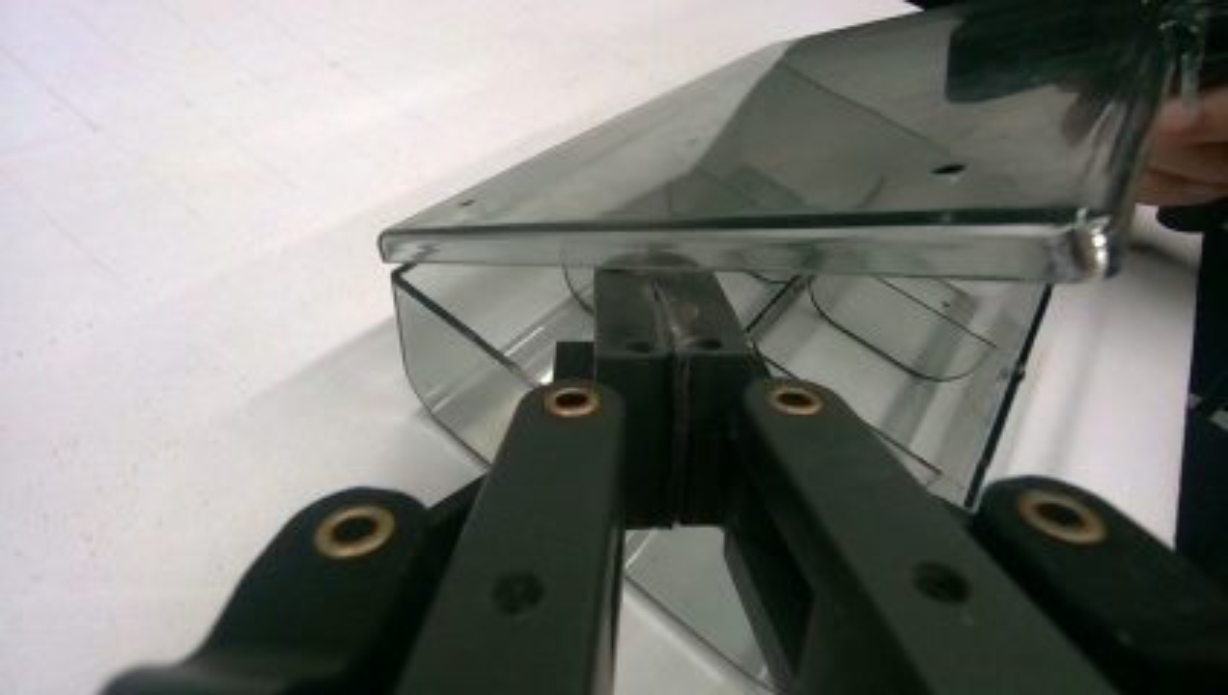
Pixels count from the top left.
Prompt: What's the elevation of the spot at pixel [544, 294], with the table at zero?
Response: ~0.0 cm

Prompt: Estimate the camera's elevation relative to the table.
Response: ~14.2 cm

